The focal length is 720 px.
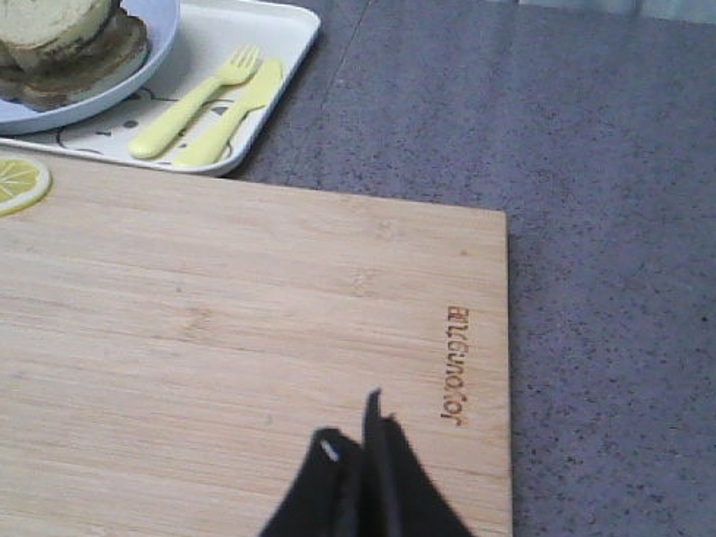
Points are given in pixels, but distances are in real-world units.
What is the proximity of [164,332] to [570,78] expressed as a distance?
406mm

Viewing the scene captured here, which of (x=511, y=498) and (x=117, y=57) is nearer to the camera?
(x=511, y=498)

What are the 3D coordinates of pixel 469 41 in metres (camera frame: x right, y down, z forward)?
(0.095, -0.195, 0.628)

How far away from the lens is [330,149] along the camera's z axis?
48.2 centimetres

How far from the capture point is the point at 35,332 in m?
0.32

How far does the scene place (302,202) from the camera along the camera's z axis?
0.41 metres

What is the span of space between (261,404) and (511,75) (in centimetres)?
39.0

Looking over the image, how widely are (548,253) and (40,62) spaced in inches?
13.05

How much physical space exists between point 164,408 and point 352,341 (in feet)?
0.28

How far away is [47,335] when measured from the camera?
320mm

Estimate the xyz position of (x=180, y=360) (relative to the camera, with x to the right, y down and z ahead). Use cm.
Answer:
(-7.7, 4.0, 31.3)

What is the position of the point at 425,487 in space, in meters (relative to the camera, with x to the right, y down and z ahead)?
(0.008, 0.028, 0.091)

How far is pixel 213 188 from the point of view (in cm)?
41.2

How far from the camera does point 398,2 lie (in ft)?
2.27

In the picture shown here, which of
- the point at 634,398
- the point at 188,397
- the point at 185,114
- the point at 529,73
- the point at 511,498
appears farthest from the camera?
the point at 529,73

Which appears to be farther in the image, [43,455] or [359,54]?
[359,54]

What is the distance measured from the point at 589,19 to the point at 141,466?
1.934 feet

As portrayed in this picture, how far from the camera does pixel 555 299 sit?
38.1 cm

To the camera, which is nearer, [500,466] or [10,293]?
[500,466]

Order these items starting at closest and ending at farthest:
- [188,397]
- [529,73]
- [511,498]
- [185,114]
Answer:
[511,498]
[188,397]
[185,114]
[529,73]

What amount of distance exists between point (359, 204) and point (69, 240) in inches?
6.11

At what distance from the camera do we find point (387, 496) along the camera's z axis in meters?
0.09

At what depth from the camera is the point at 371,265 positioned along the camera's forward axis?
0.37 meters
